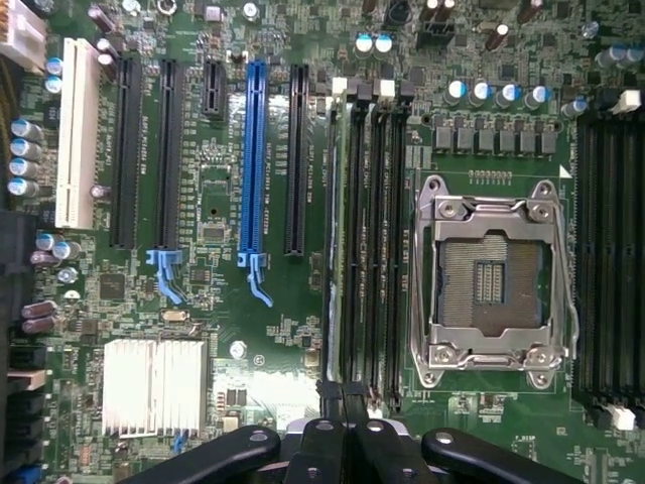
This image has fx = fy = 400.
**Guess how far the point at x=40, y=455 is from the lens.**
7.4 in

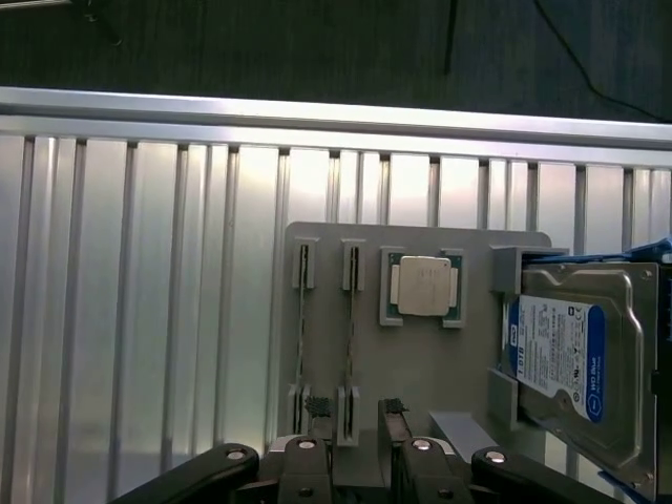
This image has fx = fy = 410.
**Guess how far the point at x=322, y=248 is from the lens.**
12.5 in

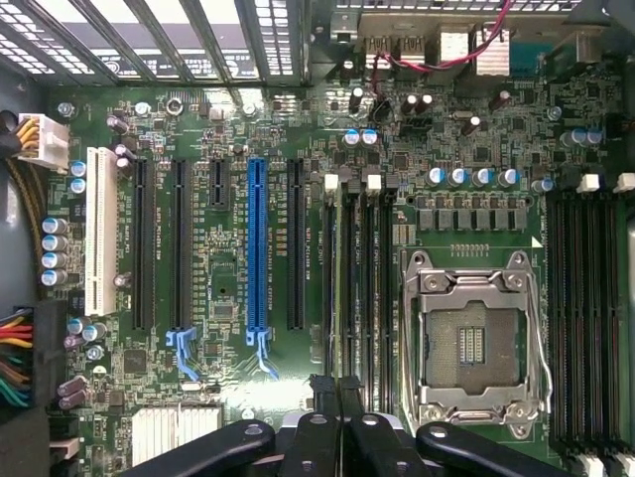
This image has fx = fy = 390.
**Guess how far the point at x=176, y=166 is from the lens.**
8.2 in

